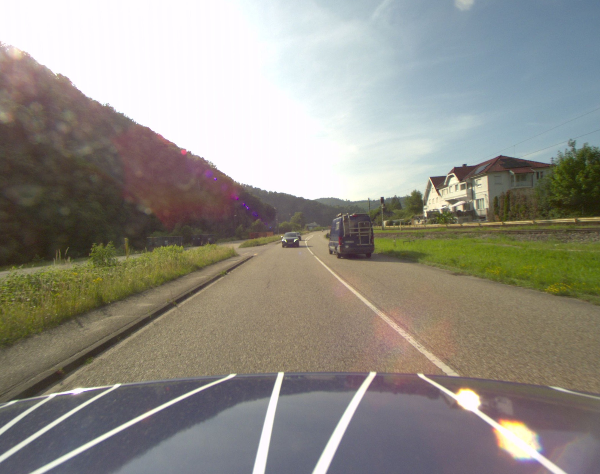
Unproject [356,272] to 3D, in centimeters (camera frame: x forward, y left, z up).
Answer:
(1128, -223, -145)

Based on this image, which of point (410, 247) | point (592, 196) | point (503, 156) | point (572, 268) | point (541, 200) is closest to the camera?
point (572, 268)

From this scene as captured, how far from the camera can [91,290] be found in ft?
18.3

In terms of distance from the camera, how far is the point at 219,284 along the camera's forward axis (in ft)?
30.0

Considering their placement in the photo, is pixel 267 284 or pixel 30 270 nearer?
pixel 267 284

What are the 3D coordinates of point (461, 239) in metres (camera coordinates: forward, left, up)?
(18.43, -10.33, -0.19)

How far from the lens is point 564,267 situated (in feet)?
26.7

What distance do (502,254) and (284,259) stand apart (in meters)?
10.7

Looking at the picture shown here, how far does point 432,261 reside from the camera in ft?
40.8

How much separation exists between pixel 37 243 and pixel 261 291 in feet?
311

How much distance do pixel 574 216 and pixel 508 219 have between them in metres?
7.79

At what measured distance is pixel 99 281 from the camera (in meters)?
6.55

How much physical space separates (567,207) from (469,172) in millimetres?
29197

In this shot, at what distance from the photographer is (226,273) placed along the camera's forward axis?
1118cm

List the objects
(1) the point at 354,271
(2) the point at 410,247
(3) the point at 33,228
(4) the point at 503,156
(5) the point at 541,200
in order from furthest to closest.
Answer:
(3) the point at 33,228
(4) the point at 503,156
(5) the point at 541,200
(2) the point at 410,247
(1) the point at 354,271

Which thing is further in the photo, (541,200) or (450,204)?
(450,204)

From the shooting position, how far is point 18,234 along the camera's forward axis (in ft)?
226

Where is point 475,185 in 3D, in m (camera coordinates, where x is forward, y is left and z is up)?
(53.09, -32.12, 9.50)

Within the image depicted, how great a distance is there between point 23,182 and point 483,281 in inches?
4322

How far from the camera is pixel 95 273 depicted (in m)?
7.26

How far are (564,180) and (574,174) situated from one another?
1232mm

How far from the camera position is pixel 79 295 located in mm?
5298

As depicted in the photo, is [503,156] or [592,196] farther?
[503,156]
